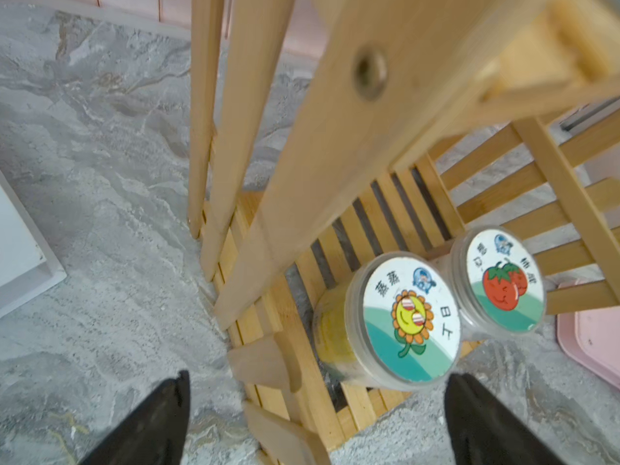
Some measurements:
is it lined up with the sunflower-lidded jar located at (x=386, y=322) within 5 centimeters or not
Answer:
no
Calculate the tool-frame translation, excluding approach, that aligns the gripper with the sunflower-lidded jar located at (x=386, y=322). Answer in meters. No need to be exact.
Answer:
right: 0.04 meters, then down: 0.07 meters
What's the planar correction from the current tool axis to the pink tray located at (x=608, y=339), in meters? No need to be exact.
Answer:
right: 0.33 meters, then down: 0.22 meters
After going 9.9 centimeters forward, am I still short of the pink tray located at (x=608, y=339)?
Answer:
yes
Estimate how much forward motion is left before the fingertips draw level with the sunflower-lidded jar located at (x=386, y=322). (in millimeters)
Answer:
about 92 millimeters
